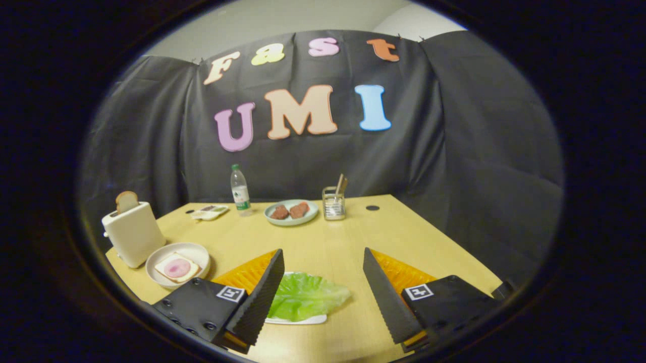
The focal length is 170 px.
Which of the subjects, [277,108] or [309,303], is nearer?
[309,303]

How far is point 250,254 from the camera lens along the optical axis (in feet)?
1.246

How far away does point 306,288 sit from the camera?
236mm

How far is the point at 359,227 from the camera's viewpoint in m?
0.508

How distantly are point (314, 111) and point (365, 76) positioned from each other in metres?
0.410

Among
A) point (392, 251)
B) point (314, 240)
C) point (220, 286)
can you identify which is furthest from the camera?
point (314, 240)

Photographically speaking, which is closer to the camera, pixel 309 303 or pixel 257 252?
pixel 309 303

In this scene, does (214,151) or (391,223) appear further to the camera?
(214,151)

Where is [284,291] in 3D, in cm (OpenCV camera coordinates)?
(-7.3, 20.5, 22.5)

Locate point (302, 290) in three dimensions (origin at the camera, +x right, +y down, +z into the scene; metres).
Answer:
(-0.042, 0.201, 0.230)

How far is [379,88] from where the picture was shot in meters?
0.746

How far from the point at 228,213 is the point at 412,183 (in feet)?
3.083

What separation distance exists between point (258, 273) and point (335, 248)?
0.335 metres

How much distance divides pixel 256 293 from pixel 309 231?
17.68 inches

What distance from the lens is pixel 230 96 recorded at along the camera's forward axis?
0.791m

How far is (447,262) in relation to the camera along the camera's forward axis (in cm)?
26.5

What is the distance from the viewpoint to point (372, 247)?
390 mm

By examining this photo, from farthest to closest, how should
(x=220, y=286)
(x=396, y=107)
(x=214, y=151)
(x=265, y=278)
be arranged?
(x=214, y=151) > (x=396, y=107) > (x=265, y=278) > (x=220, y=286)

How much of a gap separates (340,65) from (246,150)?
841 millimetres

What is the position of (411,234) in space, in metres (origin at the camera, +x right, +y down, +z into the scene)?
(0.246, 0.155, 0.423)

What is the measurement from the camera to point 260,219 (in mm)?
618

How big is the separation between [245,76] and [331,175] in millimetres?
976

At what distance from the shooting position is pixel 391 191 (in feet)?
2.741
